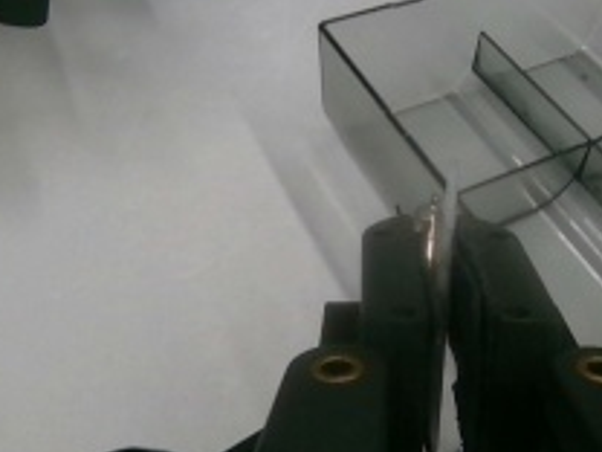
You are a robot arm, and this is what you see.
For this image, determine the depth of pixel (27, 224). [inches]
Close to 8.1 inches.

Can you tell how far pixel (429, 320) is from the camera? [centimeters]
Approximately 7.5 centimeters.

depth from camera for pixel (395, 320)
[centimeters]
Pixel (395, 320) sits about 7.4 centimeters away.

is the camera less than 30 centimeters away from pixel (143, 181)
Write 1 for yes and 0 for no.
1

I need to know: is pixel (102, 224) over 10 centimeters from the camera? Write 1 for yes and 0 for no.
1

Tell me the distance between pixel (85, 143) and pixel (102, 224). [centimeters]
roughly 3.8 centimeters

